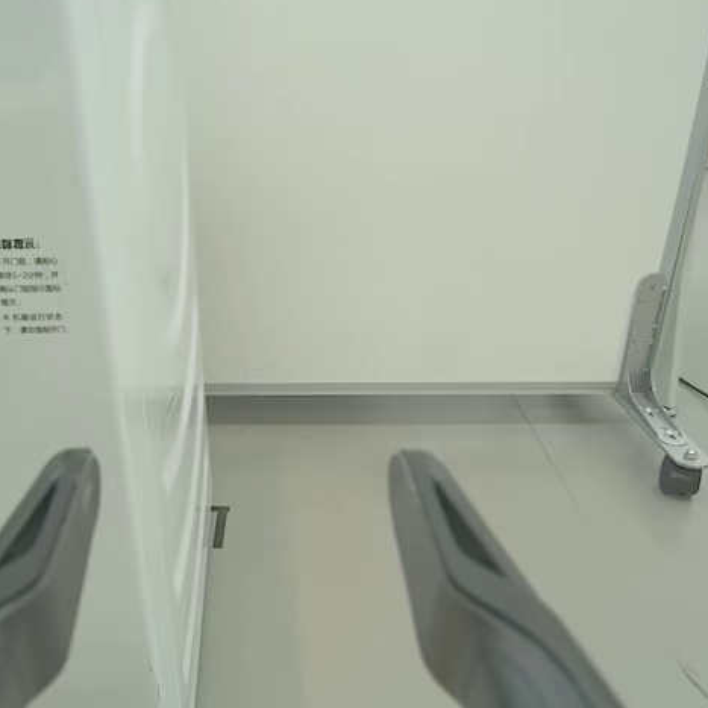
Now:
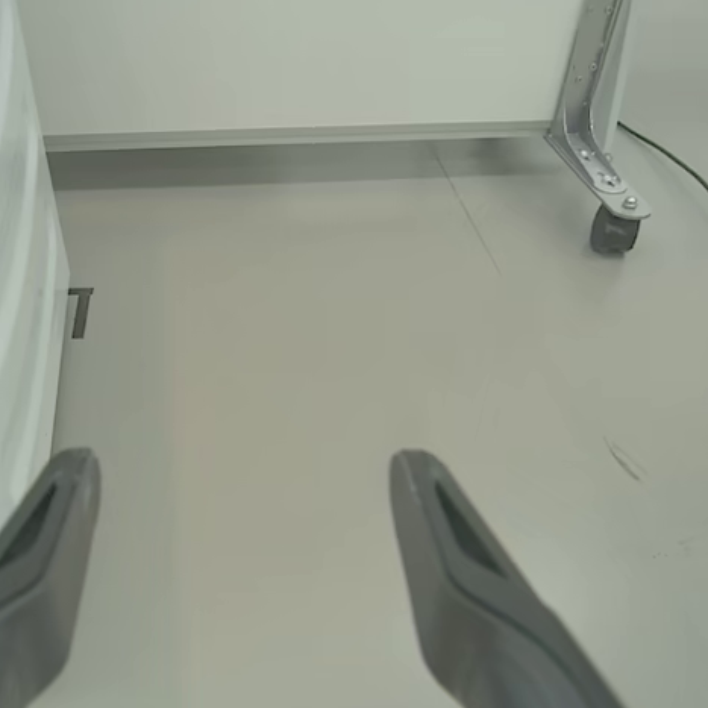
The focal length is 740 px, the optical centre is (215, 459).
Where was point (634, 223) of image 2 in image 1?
[696, 471]
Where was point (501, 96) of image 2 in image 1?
[571, 358]
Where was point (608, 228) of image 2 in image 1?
[673, 474]
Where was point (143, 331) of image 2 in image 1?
[271, 544]
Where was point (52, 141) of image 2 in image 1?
[209, 388]
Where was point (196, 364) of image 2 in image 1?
[316, 575]
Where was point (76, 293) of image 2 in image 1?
[217, 510]
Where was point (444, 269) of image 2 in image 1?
[530, 503]
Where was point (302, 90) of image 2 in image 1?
[406, 357]
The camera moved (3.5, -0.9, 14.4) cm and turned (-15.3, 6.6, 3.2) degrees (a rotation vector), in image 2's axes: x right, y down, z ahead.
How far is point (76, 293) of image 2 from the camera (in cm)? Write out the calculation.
In image 1: (217, 510)
Lens distortion: small
With the camera's turn undone = (217, 510) rotated by (15.3, -6.6, -3.2) degrees = (127, 312)
Parallax in x = 127 - 76 = 51 px
Pixels from centre = 127 - 215 = -88 px
Depth = (focal length * move right - pixels from centre * move ahead) / parallax = (740 * 3.5 - (-88) * 14.4) / 51 = (2590 - (-1267.2)) / 51 = 3857.2 / 51 = 75.6 cm
